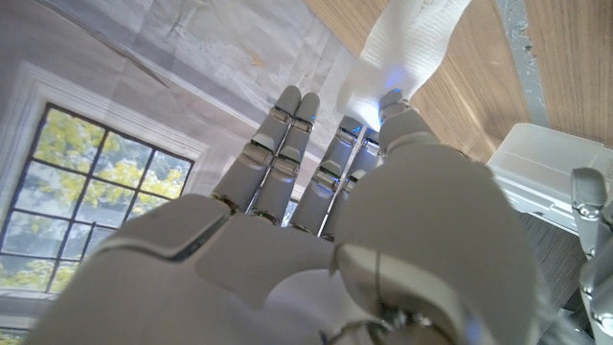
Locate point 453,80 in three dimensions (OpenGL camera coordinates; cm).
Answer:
(22.5, 14.3, -33.4)

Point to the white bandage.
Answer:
[412, 34]

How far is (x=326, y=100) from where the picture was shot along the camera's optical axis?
42.3cm

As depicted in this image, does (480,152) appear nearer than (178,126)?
No

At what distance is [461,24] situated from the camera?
23.5 cm

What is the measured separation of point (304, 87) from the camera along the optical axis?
1.292 ft

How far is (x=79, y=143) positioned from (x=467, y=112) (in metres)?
0.609

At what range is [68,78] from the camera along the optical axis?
0.250 m

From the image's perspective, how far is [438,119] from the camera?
495 millimetres

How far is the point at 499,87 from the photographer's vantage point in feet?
0.970

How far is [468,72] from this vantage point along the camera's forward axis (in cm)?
29.8

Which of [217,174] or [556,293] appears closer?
[217,174]

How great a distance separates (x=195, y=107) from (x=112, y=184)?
15.3 cm

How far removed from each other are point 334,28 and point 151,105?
12.19 inches

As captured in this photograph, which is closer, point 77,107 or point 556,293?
point 77,107

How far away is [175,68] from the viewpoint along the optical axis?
0.960ft

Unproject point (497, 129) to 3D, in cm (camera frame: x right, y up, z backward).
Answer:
(35.3, 8.7, -40.1)
